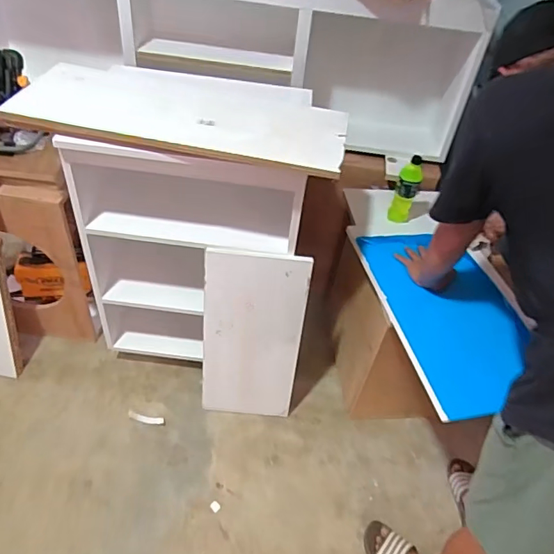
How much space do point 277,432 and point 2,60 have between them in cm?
136.9

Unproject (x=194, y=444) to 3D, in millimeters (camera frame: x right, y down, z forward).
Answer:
(-264, 537, 1544)

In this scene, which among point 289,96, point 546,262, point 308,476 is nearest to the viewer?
point 546,262

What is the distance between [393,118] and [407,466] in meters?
1.195

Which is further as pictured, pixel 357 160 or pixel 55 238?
pixel 357 160

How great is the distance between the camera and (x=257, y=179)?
112.4 centimetres

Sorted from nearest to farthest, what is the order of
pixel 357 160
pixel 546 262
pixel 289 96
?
pixel 546 262, pixel 289 96, pixel 357 160

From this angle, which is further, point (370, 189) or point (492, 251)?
point (370, 189)

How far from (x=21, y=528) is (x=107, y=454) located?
28.7cm

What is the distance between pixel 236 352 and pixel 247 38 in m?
1.060

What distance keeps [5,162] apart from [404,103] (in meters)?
1.292

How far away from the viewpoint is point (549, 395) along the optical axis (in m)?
0.743

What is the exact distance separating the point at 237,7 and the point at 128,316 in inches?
43.38

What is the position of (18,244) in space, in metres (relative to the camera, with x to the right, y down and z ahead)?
(-1.031, -0.129, 1.919)

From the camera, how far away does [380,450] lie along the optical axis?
1592 millimetres

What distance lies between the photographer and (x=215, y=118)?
1.161 metres

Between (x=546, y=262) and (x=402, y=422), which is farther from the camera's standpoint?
(x=402, y=422)

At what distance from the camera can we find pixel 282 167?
109.4 cm

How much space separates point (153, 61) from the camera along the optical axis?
1497mm

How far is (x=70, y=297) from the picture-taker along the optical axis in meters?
1.636

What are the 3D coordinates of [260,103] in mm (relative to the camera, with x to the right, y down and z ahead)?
(-42, -449, 1246)

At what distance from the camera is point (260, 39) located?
163.7cm

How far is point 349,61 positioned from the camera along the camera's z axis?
5.130 feet
